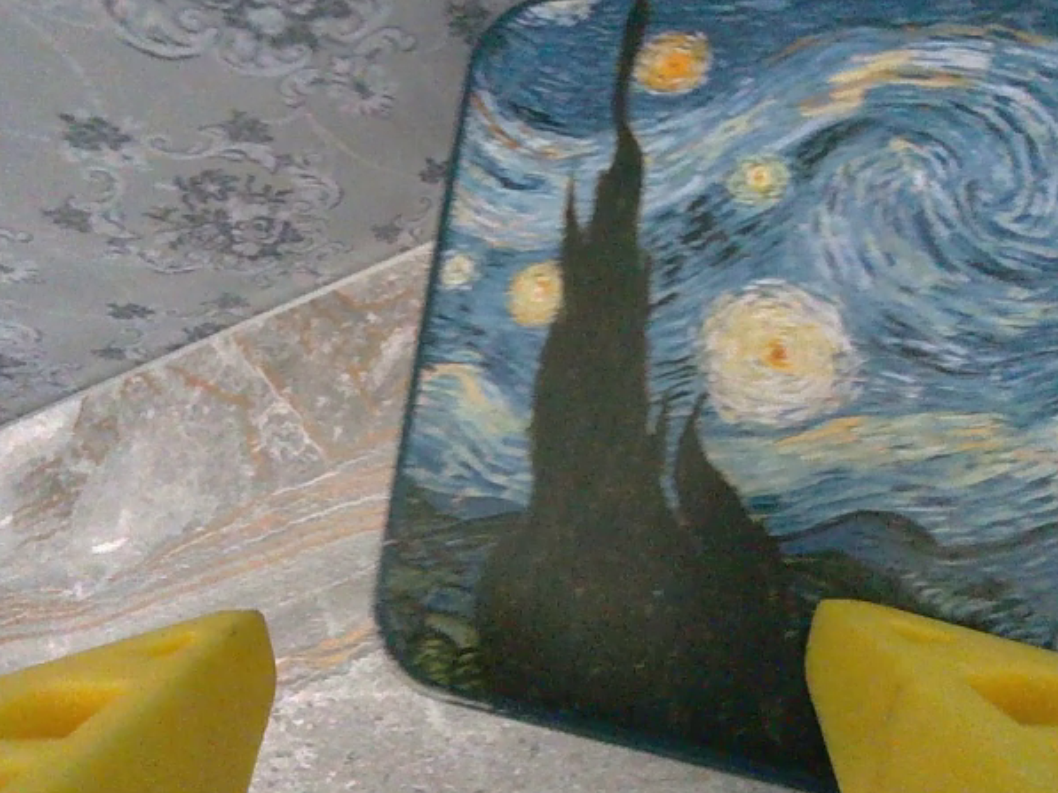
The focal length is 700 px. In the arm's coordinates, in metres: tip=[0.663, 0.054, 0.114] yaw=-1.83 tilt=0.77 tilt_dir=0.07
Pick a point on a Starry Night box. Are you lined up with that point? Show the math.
Starry Night box: at (757, 359)
Going straight down, the gripper lands at: (564, 632)
Offset right in the picture ≈ 0.031 m
Offset up in the picture ≈ 0.039 m
Picture right, in the arm's axes = (cos(yaw), sin(yaw)) = (cos(-1.83), sin(-1.83)) = (-0.256, -0.967)
Picture up, in the arm's axes = (-sin(yaw), cos(yaw)) = (0.967, -0.256)
Move = offset right × picture right + offset up × picture up = 0.031 × (-0.256, -0.967) + 0.039 × (0.967, -0.256) = (0.030, -0.040) m
New position = tip + move = (0.663, 0.054) + (0.030, -0.040) = (0.693, 0.014) m
Length of the move = √(0.030² + (-0.040)²) = 0.050 m
Lined up (within 0.02 m)? 0.050 ≥ 0.02, so no
